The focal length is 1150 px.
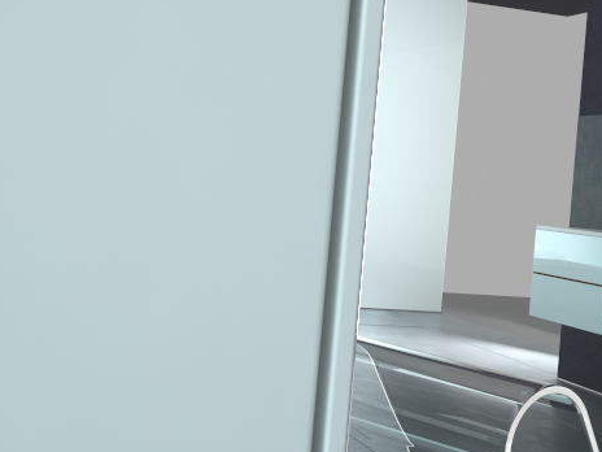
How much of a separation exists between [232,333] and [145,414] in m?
0.07

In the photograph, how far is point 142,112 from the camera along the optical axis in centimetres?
68

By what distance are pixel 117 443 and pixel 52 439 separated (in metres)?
0.04

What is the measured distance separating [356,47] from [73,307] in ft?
0.78

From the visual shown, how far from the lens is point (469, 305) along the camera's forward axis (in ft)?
43.7

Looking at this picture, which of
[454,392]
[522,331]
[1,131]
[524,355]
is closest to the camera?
[1,131]

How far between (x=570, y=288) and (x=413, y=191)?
5306 millimetres

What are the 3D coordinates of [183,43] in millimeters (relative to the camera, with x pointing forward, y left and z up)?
(689, 70, 110)

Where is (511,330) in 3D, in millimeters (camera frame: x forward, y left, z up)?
(11122, -2038, -1005)

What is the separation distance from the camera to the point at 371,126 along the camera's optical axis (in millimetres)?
728

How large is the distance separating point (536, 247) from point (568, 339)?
4.14 feet

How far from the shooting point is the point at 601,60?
25.7 feet

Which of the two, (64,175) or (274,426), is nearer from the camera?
(64,175)

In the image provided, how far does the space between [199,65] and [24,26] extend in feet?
0.34

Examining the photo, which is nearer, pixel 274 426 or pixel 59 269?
pixel 59 269

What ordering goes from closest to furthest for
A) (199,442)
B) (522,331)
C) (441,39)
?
(199,442), (522,331), (441,39)

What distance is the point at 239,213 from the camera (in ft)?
2.32

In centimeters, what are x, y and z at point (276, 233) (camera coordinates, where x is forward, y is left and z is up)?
(71, 1, 0)

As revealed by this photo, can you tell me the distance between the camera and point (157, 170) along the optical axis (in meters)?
0.69

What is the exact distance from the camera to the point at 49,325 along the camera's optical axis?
0.68 meters

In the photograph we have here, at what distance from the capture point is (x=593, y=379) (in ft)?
25.3

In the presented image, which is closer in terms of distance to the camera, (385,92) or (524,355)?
(524,355)

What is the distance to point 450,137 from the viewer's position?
12.0 m
